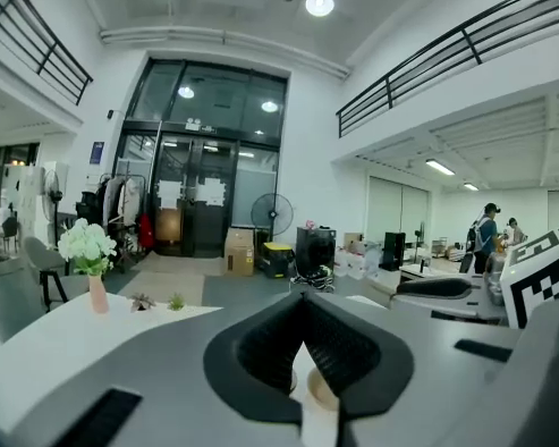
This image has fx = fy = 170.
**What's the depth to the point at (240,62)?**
3.42 m.

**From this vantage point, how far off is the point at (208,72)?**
3.43 m.

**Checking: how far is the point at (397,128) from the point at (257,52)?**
4.07 m.

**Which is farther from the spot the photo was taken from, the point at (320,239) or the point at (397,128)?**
The point at (320,239).

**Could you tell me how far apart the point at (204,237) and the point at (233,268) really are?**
1.23 m.

